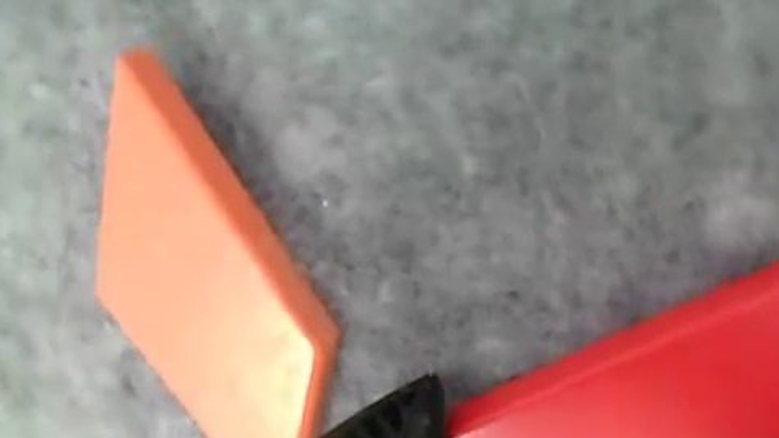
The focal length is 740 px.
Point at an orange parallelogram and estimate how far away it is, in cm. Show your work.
Pixel: (206, 286)
Endpoints: (114, 319), (264, 219)
Apparent size = sqrt((264 - 114)**2 + (319 - 219)**2) = 180 px
Physical size ~ 2.8 cm
Depth = focal length * physical size / apparent size = 740 * 2.8 / 180 = 11.5 cm
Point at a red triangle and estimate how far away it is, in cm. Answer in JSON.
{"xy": [679, 383], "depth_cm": 11.2}
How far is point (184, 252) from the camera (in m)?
0.10
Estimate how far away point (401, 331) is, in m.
0.12
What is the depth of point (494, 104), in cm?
10.5
